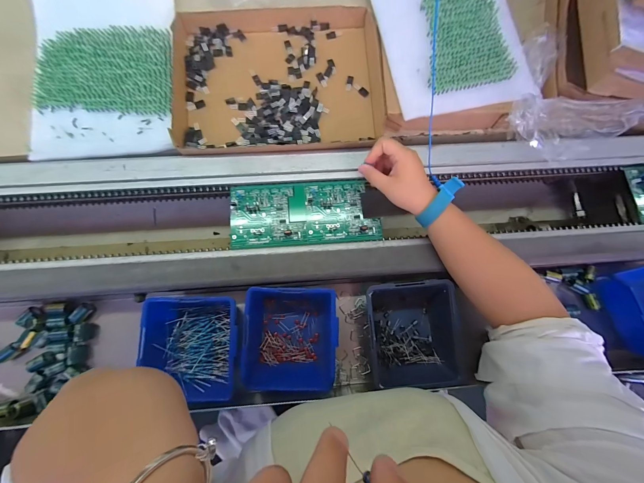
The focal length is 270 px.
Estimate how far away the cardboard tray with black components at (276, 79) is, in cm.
43.7
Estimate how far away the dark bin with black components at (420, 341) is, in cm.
38.2
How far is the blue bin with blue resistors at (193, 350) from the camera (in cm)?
37.0
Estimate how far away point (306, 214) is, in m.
0.399
